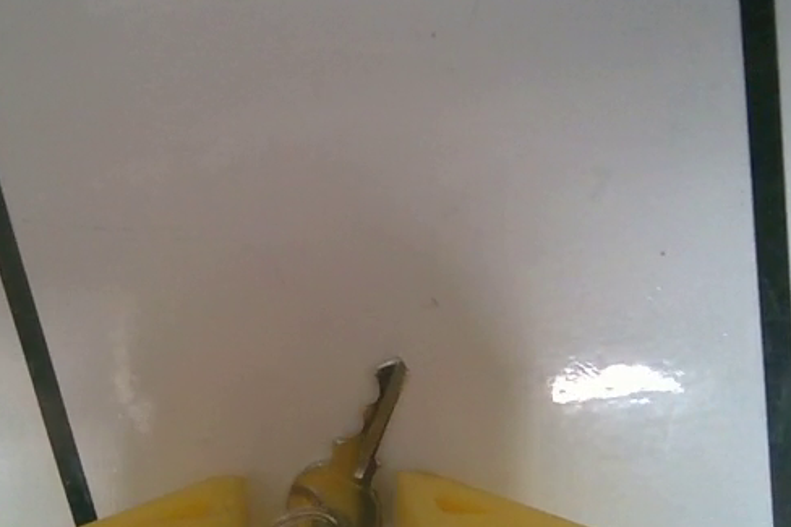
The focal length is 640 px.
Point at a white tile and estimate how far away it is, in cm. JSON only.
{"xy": [355, 138], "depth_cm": 8.2}
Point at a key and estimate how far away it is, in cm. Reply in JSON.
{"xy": [336, 487], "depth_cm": 9.1}
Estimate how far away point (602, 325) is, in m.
0.084
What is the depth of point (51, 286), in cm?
8.9
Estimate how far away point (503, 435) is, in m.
0.088
